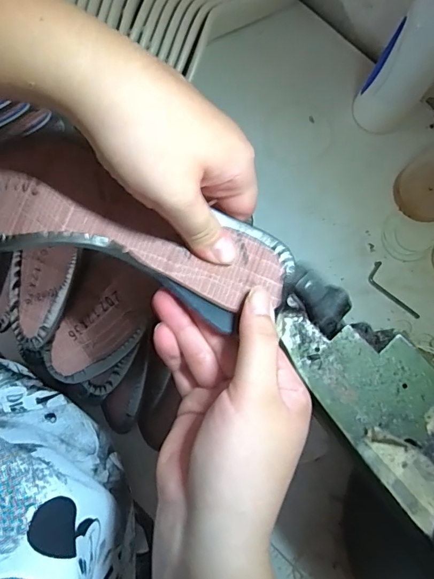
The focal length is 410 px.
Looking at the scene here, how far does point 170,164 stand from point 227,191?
0.048 m

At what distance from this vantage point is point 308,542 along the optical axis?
392mm

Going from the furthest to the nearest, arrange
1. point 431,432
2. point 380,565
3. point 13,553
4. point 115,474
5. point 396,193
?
point 396,193, point 380,565, point 115,474, point 431,432, point 13,553

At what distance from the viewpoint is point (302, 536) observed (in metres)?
0.392

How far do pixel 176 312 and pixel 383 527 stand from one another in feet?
0.998

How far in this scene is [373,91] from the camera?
15.88 inches

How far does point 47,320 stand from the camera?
333 mm

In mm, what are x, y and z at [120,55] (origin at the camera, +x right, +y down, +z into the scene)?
(-41, -99, 174)

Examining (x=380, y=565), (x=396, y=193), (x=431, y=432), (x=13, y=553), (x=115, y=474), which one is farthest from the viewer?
(x=396, y=193)

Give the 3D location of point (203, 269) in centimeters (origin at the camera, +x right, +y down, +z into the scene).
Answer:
(-0.8, -1.1, 23.7)

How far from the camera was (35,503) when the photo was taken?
199mm

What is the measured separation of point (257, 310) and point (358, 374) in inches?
2.89

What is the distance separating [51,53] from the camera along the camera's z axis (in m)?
0.163

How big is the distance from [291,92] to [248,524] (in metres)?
0.443

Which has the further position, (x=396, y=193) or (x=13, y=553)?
(x=396, y=193)

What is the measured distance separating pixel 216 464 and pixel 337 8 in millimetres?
501

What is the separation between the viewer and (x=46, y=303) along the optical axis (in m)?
0.334

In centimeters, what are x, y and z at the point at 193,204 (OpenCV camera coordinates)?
(-1.1, -4.2, 20.1)

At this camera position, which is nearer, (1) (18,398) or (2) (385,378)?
(2) (385,378)

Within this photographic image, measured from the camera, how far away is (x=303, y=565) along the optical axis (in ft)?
1.283

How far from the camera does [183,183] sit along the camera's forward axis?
0.192m

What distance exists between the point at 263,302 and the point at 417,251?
28.5cm
